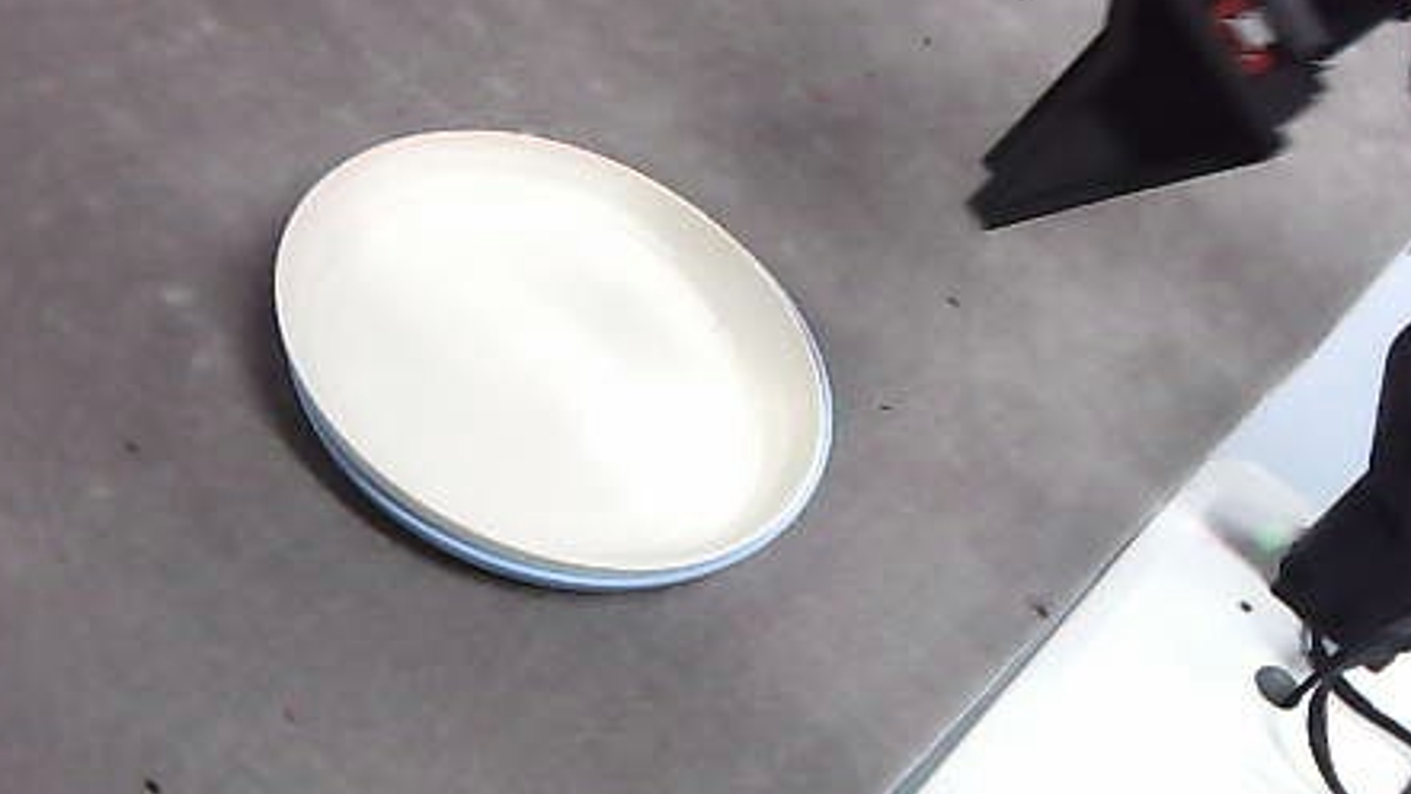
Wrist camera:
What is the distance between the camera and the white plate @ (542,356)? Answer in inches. 21.5
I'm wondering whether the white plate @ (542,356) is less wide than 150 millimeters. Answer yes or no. No.
